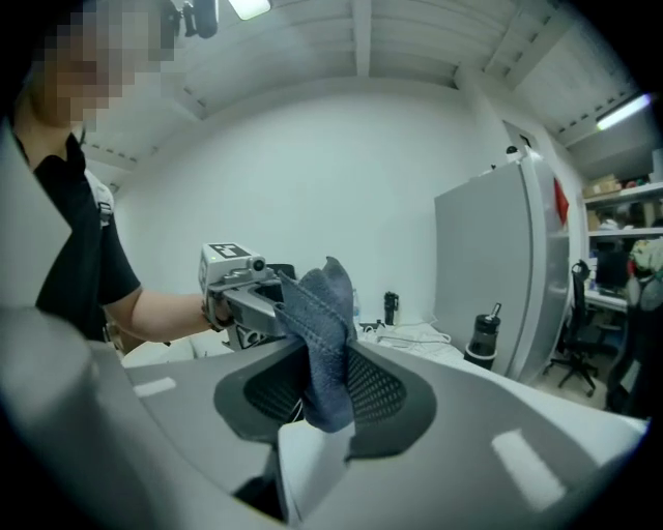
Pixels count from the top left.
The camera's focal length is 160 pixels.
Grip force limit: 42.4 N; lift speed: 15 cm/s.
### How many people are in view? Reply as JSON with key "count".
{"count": 1}

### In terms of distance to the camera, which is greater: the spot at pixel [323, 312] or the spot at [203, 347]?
spot at [203, 347]

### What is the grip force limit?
The grip force limit is 42.4 N.

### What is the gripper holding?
A dark blue-grey piece of fabric.

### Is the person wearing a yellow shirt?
No, it's black.

